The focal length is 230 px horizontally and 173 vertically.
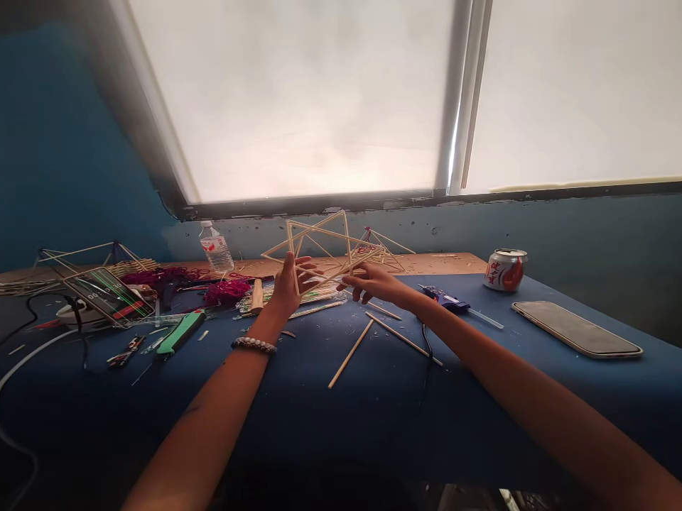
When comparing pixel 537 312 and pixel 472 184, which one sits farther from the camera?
pixel 472 184

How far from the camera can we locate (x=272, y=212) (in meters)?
0.839

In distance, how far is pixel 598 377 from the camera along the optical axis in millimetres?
275

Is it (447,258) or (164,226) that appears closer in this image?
(447,258)

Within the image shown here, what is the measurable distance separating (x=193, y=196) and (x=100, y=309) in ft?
1.919

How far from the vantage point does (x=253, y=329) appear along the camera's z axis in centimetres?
33.6

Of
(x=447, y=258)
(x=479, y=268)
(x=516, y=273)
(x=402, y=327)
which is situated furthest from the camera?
(x=447, y=258)

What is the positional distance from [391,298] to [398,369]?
0.123 m

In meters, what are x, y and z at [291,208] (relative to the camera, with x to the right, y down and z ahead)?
(-0.183, -0.228, 0.824)

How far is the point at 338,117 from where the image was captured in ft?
2.227

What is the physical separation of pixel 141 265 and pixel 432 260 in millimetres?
953

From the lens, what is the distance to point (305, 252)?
895 mm

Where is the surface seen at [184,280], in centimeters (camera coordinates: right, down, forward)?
(-46.4, 9.7, 65.1)

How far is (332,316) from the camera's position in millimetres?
448

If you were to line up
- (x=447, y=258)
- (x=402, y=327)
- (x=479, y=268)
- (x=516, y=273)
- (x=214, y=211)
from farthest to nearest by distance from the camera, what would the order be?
(x=214, y=211)
(x=447, y=258)
(x=479, y=268)
(x=516, y=273)
(x=402, y=327)

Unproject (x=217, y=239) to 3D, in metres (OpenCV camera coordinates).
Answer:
(-0.391, -0.069, 0.698)

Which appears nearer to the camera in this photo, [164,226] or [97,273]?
[97,273]

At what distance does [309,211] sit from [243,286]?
448 mm

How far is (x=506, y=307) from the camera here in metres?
0.452

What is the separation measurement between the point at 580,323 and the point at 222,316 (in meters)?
0.640

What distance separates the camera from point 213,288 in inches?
19.58

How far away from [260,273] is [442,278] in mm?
539

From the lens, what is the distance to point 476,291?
0.525 metres
